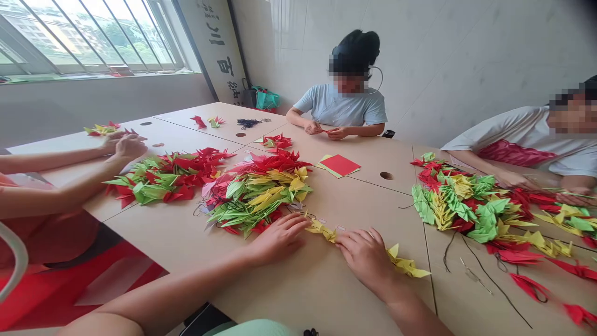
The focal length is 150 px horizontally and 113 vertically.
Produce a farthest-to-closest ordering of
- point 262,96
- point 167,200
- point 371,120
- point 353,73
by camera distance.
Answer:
point 262,96, point 371,120, point 353,73, point 167,200

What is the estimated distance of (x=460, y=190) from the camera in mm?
455

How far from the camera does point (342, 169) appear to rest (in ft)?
1.897

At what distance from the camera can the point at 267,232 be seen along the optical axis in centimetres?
30.6

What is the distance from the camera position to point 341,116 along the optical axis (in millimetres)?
865

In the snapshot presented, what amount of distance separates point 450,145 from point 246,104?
6.807 feet

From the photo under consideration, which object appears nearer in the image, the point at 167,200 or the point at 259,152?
the point at 167,200

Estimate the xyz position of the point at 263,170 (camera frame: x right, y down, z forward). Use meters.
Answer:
(-0.082, 0.005, 0.401)

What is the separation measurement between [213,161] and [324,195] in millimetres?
418

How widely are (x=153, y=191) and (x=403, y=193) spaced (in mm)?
772

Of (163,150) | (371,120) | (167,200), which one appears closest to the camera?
(167,200)

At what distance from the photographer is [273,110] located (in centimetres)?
201.3

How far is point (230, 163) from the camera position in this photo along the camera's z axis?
58.1cm

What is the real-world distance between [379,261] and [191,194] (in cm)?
49.7

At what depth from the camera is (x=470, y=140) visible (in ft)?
2.306

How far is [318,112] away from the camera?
2.937 ft

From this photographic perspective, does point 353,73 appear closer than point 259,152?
No

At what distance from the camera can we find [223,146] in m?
0.664

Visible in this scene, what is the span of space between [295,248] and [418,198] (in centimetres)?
43.0

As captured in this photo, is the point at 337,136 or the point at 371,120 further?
the point at 371,120

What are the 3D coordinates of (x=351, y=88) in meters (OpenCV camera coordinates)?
(0.295, -0.536, 0.743)

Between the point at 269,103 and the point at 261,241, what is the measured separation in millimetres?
2031

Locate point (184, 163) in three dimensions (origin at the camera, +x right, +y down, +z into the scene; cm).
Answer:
(-36.5, -2.3, 49.1)
